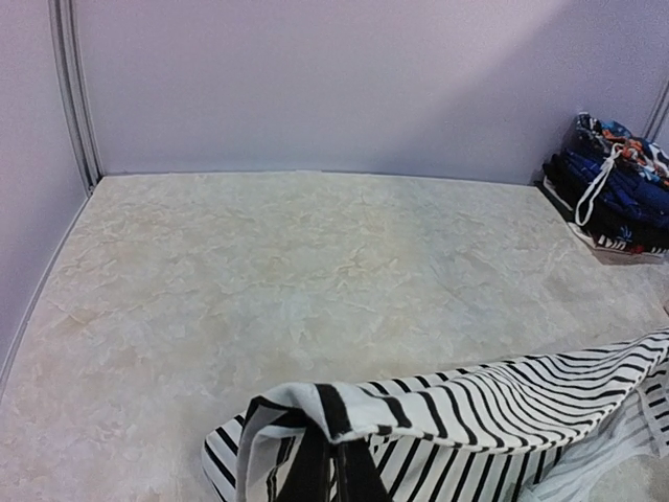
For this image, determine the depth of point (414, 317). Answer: 374 millimetres
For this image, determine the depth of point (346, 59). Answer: 475 millimetres
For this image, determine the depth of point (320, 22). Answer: 433 millimetres
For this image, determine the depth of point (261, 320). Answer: 349 millimetres
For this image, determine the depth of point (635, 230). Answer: 462 millimetres
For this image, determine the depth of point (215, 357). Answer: 310 millimetres
